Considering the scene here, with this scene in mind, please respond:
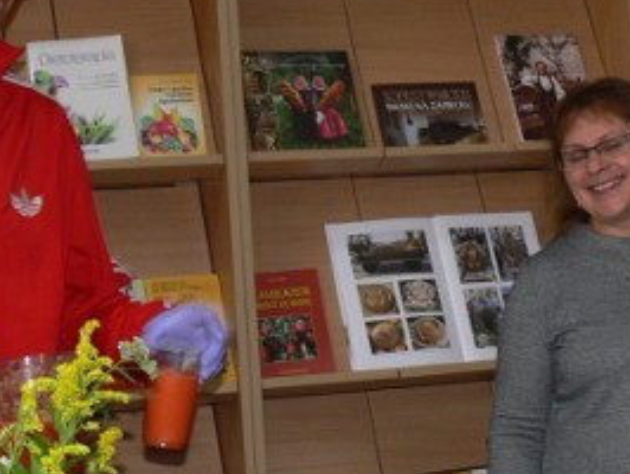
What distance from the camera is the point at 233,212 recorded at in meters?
3.11

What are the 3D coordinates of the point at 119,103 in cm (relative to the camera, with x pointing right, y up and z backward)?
(-41, 28, -320)

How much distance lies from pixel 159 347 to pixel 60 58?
4.42 ft

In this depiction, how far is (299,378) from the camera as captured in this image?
10.5 feet

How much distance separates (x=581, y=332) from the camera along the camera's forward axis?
2574 mm

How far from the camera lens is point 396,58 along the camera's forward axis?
3.56 m

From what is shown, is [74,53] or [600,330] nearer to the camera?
[600,330]

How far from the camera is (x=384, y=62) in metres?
3.54

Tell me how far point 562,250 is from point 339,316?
87 cm

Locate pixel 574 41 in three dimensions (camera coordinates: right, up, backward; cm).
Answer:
(62, 47, -368)

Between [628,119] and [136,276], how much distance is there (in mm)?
1175

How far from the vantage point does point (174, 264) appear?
11.0 feet

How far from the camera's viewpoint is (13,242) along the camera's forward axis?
232cm

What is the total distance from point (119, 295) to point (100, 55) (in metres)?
0.89

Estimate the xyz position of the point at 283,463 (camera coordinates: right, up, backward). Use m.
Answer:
(-0.07, -0.51, -3.40)

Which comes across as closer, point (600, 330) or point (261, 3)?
point (600, 330)

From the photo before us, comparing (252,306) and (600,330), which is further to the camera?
(252,306)

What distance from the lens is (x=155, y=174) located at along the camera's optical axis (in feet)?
10.5

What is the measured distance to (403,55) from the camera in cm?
357

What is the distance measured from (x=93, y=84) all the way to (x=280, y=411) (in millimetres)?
851

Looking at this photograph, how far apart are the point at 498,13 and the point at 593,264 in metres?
1.21
